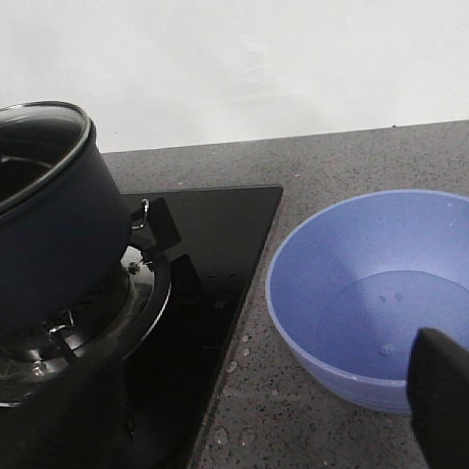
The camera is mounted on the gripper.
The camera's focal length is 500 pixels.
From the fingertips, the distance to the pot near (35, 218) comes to two hundred twenty-three millimetres.
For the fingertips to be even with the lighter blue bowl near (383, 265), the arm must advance two hundred nineteen millimetres.
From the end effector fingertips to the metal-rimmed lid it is two hundred ninety-eight millimetres.
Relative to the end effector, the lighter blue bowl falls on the right.
